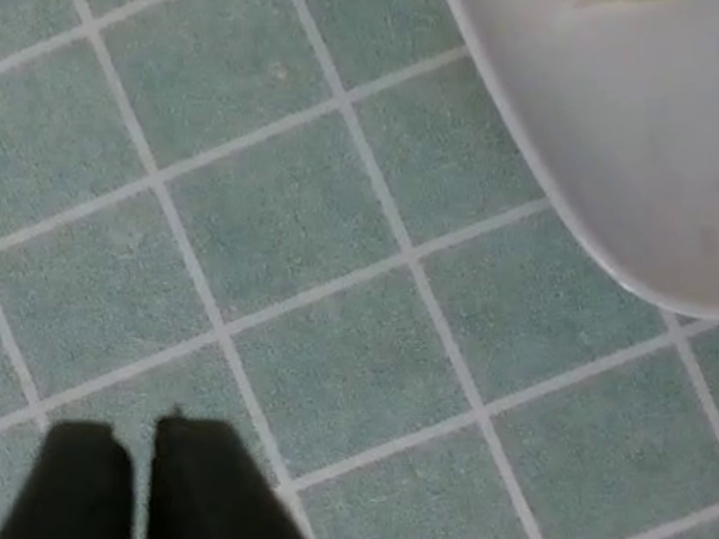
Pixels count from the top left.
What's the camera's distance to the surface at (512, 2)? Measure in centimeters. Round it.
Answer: 36
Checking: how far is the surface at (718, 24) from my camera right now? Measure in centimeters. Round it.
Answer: 36
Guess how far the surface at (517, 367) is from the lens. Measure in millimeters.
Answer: 368
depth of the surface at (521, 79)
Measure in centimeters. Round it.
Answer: 35
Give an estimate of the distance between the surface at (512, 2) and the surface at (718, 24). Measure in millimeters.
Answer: 46
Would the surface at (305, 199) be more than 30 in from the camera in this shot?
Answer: No
